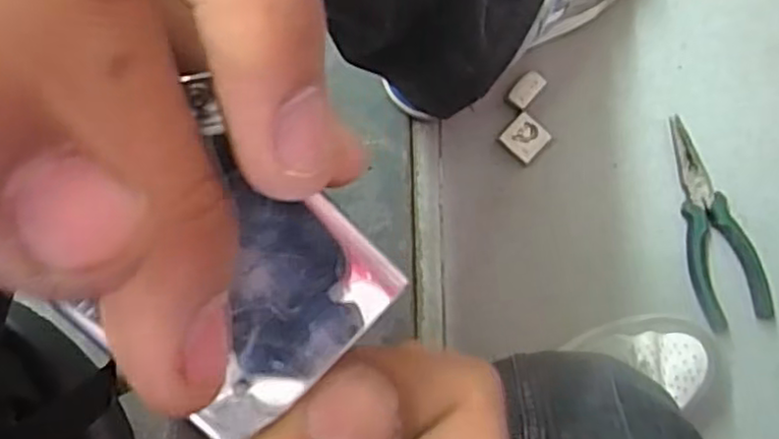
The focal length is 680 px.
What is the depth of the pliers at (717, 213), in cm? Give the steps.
Edge pixels: (673, 115), (771, 319)
Real size across the view: about 20.3 cm
Size in the image = sqrt((771 - 673)^2 + (319 - 115)^2) = 226 px
Distance from the camera = focal length * real size / size in the image = 680 * 20.3 / 226 = 61.1 cm
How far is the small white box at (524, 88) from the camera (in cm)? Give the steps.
Edge pixels: (540, 73), (513, 106)
Real size across the view: about 4.0 cm
Size in the image = sqrt((540 - 513)^2 + (106 - 73)^2) = 43 px
Distance from the camera = focal length * real size / size in the image = 680 * 4.0 / 43 = 63.3 cm
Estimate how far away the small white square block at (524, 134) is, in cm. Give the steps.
Edge pixels: (509, 123), (540, 152)
Real size across the view: about 3.9 cm
Size in the image = sqrt((540 - 509)^2 + (152 - 123)^2) = 42 px
Distance from the camera = focal length * real size / size in the image = 680 * 3.9 / 42 = 63.1 cm
